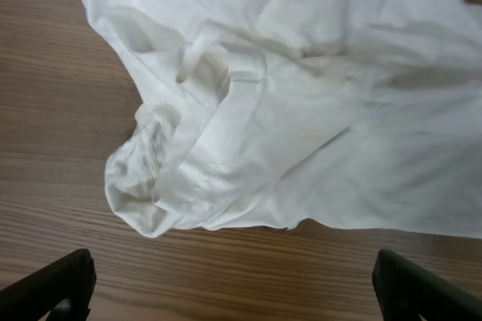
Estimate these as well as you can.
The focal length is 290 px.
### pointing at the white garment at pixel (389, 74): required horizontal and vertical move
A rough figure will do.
right: 0.12 metres, up: 0.03 metres

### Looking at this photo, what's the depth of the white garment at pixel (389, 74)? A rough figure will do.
~0.22 metres

